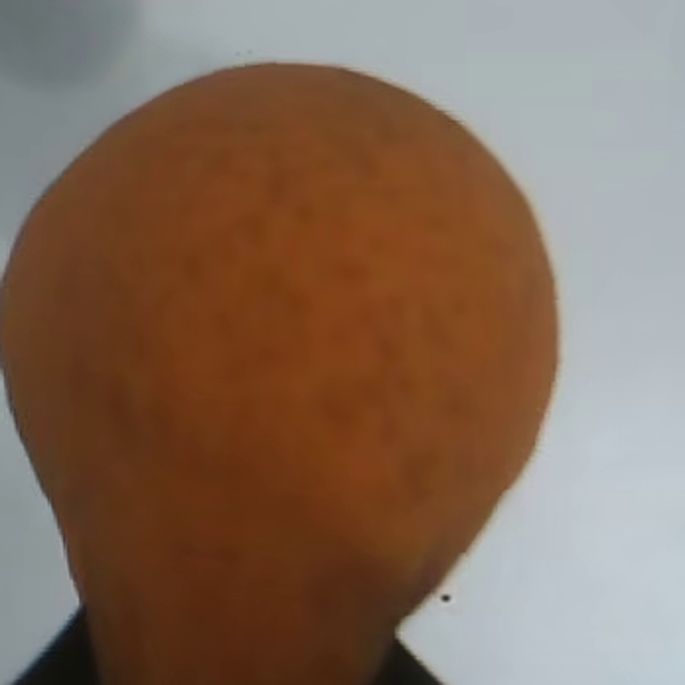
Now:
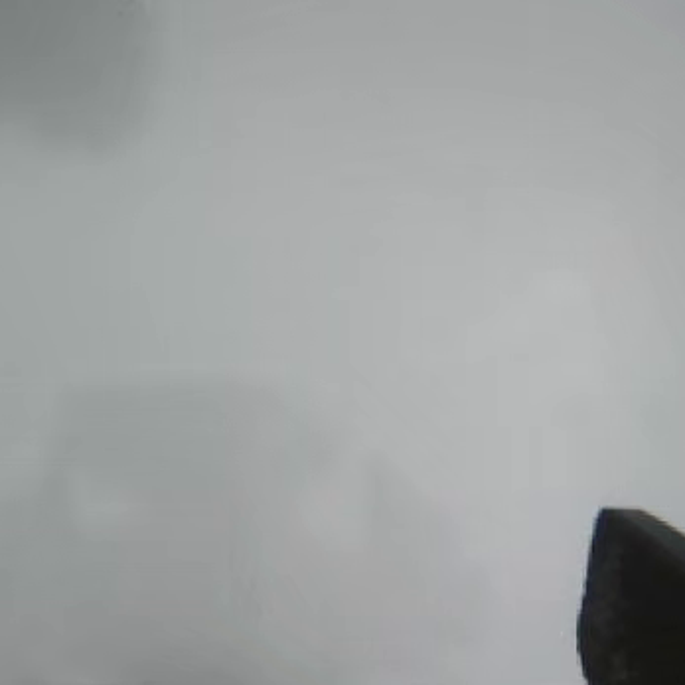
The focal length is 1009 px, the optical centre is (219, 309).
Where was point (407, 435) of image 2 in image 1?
out of view
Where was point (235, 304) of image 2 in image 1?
out of view
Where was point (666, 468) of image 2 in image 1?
out of view
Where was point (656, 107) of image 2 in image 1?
out of view
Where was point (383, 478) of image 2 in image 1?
out of view
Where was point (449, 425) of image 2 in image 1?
out of view
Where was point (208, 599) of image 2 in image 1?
out of view
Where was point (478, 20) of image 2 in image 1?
out of view
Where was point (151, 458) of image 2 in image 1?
out of view
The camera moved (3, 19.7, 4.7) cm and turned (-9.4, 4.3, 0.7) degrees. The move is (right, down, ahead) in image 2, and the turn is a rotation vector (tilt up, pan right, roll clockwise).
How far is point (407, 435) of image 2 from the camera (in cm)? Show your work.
Same point in image 1: out of view, so can't triangulate
Estimated depth ≈ 32.1 cm
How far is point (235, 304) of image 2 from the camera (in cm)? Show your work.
Same point in image 1: out of view, so can't triangulate
Estimated depth ≈ 31.4 cm
